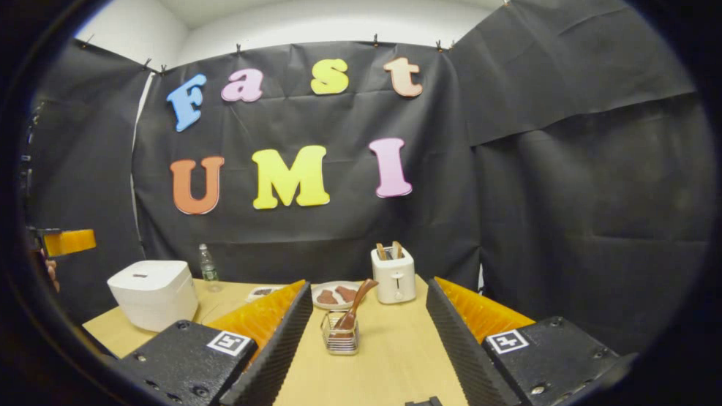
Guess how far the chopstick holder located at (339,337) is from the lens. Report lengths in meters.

0.436 m

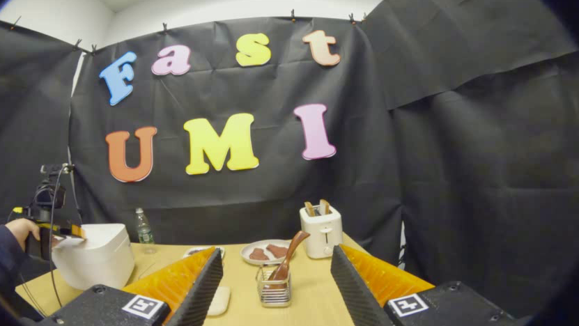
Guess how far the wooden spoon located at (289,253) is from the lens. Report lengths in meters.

0.500 m

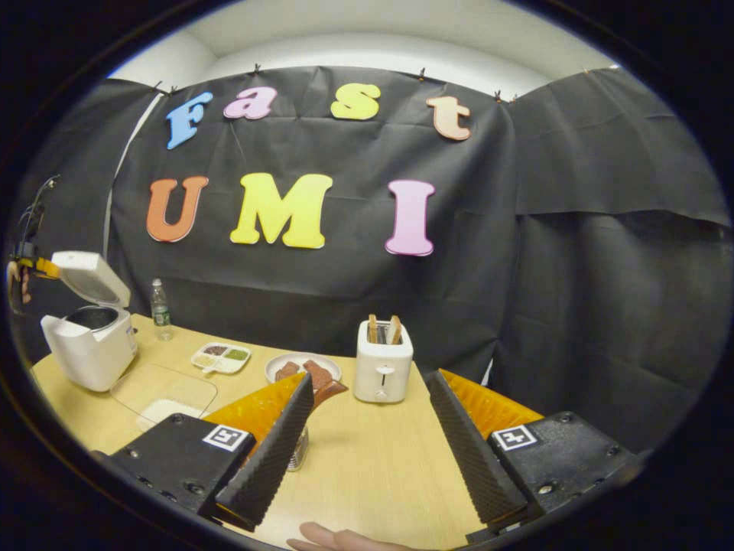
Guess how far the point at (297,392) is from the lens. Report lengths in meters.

0.119 m

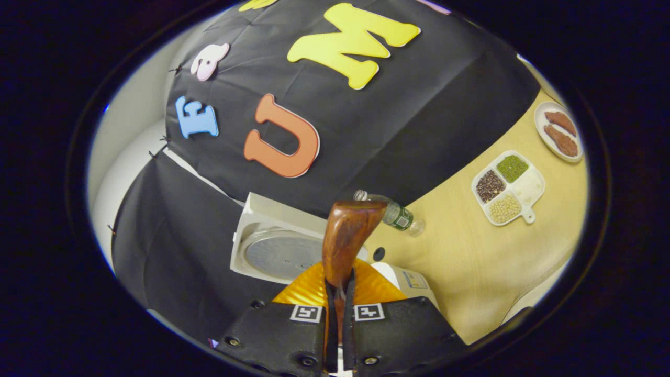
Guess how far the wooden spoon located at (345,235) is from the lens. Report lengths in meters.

0.086 m

